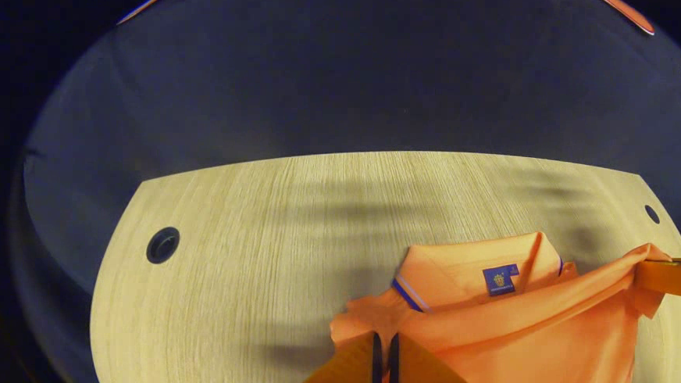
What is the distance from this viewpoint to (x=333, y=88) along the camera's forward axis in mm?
254

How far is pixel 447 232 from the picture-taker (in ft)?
0.749

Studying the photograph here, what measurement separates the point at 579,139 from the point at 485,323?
37.8cm

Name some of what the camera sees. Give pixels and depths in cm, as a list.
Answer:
- orange shirt (533, 336): 12.5 cm

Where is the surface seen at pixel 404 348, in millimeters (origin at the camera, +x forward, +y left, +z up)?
(102, -30, -91)

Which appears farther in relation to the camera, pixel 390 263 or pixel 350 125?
pixel 350 125

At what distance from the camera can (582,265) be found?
0.172 meters

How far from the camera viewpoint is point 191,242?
256 mm

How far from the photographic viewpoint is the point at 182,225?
0.922ft

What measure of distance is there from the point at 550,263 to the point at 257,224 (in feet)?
1.041

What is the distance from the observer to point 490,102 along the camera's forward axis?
248 millimetres

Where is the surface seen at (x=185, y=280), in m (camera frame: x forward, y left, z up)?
(0.216, 0.173, -0.095)

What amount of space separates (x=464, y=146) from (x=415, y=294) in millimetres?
244

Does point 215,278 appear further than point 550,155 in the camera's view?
No

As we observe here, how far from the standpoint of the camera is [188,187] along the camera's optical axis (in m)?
0.339

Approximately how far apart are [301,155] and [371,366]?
30.3 cm

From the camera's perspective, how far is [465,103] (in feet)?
0.841

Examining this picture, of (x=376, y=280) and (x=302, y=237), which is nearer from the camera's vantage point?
(x=376, y=280)
